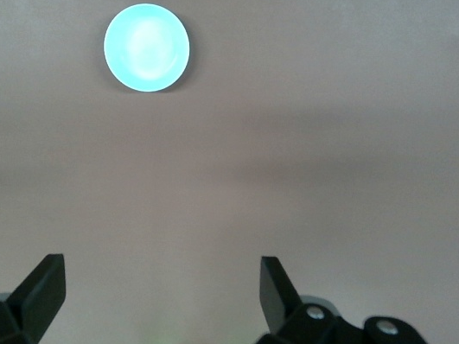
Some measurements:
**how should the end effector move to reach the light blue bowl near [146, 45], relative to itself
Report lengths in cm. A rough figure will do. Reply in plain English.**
Using the gripper's own axes, the move from the fingertips to the light blue bowl is 5 cm to the left, 17 cm up and 37 cm forward.

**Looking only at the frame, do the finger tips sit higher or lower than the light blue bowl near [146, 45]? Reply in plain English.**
The finger tips are lower in the frame.

